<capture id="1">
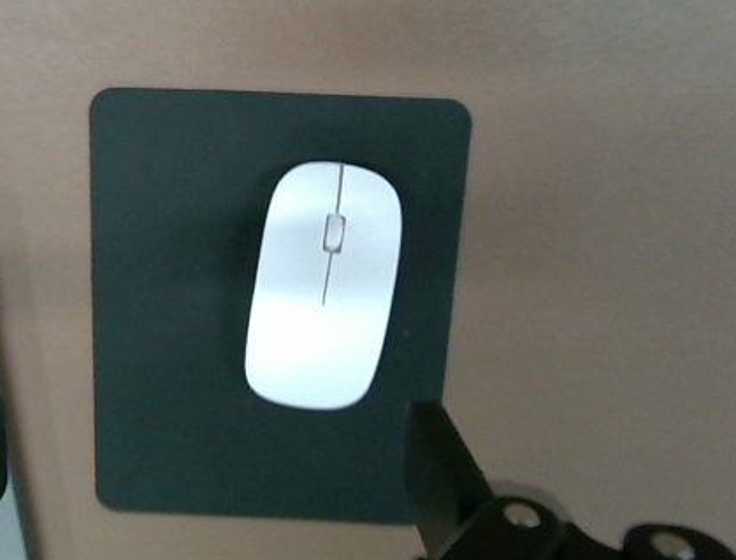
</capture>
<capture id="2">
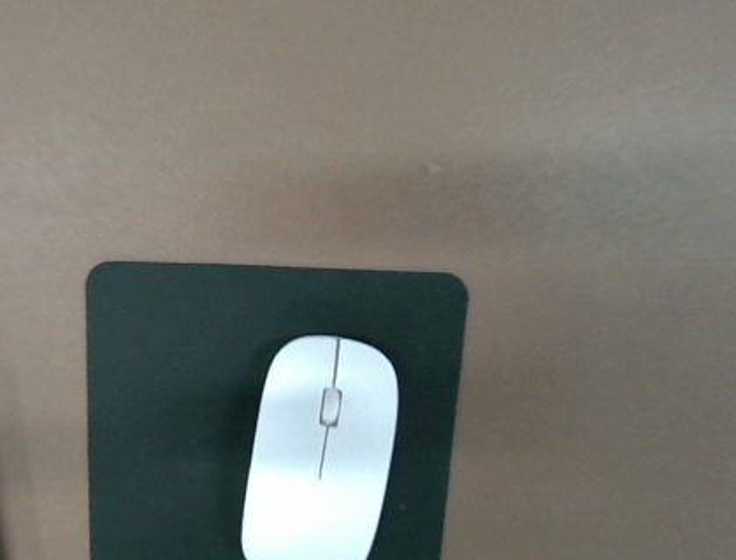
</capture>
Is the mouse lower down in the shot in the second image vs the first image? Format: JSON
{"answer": "yes"}
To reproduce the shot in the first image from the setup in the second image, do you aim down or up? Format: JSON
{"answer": "down"}
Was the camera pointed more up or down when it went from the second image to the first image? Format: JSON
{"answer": "down"}
